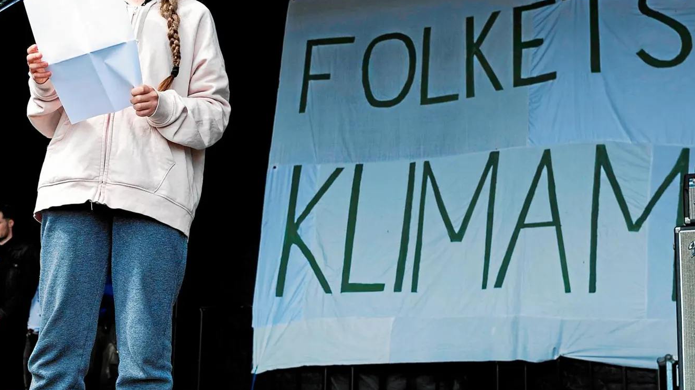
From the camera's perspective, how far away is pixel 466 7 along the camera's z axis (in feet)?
15.4

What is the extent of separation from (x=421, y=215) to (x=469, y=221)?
264 mm

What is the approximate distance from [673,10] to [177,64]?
3244mm

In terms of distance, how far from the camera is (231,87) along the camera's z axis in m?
5.58

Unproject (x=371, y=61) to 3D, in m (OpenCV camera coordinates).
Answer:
(0.13, -0.76, 4.85)

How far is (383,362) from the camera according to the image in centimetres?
435

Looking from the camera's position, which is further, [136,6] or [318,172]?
[318,172]

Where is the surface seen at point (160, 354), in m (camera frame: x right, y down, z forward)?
(-0.33, 0.29, 1.54)

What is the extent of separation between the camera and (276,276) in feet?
15.5

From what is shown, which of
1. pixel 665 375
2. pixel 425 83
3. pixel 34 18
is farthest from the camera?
pixel 425 83

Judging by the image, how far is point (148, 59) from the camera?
169 cm

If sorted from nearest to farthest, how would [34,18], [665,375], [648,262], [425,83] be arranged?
[34,18]
[665,375]
[648,262]
[425,83]

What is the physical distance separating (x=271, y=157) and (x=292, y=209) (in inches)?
14.4

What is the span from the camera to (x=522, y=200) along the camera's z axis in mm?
4255

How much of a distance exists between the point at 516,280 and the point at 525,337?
28cm

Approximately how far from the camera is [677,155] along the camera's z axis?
13.2 ft

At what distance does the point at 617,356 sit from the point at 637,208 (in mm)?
705

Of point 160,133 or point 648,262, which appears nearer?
point 160,133

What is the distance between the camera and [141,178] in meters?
1.57

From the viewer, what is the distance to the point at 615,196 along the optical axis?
4069 millimetres

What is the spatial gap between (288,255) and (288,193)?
36 centimetres

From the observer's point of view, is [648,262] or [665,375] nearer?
[665,375]

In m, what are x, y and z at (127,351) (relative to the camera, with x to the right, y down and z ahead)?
(-0.39, 0.28, 1.53)
